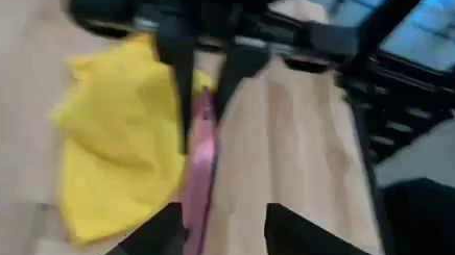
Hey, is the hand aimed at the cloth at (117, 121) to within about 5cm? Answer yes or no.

No

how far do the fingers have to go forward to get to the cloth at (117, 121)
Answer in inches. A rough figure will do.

9

